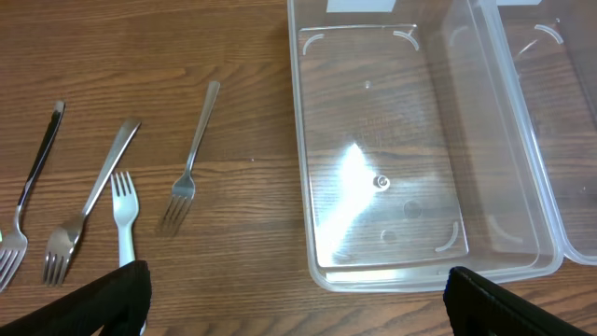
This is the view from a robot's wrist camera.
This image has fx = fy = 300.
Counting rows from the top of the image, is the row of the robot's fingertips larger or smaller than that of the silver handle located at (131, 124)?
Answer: Larger.
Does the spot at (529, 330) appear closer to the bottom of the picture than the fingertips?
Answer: Yes.
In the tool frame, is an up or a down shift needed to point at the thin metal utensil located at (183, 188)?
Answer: Down.
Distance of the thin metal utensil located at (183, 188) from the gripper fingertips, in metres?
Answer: 0.255 metres.
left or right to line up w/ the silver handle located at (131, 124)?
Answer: Left.
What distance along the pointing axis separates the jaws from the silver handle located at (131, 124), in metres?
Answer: 0.254 metres.
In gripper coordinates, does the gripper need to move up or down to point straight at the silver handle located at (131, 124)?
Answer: Down.
